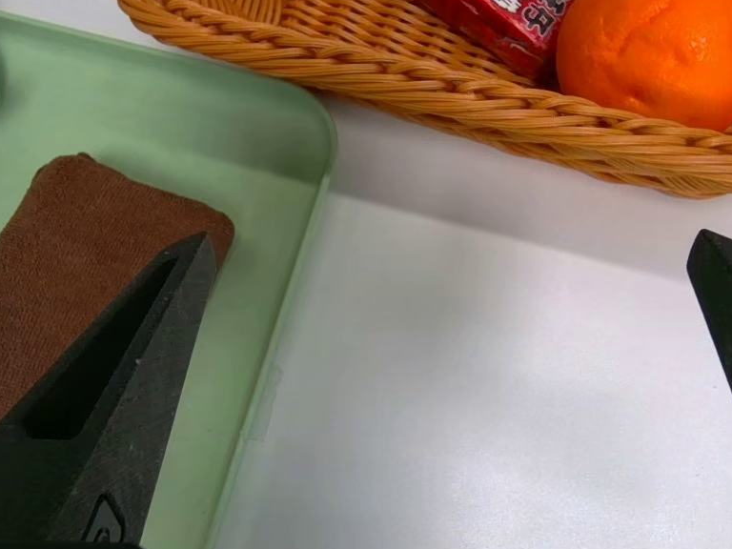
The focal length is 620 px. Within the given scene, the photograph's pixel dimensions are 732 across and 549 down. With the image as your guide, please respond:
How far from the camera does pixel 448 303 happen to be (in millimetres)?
276

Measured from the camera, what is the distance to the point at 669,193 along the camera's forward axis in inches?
11.10

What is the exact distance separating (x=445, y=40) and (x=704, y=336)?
18.3 centimetres

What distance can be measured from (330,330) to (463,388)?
0.209 feet

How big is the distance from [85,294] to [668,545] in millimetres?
248

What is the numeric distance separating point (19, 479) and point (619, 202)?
0.274 metres

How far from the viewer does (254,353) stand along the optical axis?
0.892 ft

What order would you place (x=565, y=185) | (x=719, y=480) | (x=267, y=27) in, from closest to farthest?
1. (x=267, y=27)
2. (x=719, y=480)
3. (x=565, y=185)

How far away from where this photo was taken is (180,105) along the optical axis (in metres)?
0.303

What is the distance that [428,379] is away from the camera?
267 mm

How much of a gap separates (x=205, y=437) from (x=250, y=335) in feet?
0.152

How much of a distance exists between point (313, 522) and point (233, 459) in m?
0.042

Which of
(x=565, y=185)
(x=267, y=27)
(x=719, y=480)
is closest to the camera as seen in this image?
(x=267, y=27)

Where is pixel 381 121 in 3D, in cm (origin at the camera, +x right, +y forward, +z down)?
(0.8, 30.1, -7.4)

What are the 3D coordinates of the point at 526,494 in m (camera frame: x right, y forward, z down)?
(0.067, 0.253, 0.091)

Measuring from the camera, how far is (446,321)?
274 mm

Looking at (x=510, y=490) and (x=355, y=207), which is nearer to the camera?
(x=510, y=490)

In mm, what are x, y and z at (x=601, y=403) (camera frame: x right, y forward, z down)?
(102, 262, 56)

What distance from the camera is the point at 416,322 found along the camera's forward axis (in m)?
0.274

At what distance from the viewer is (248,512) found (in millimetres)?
256

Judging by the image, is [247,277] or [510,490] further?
[247,277]

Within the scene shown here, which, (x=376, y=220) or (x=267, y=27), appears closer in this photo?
(x=267, y=27)

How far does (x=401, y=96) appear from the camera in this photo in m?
0.207
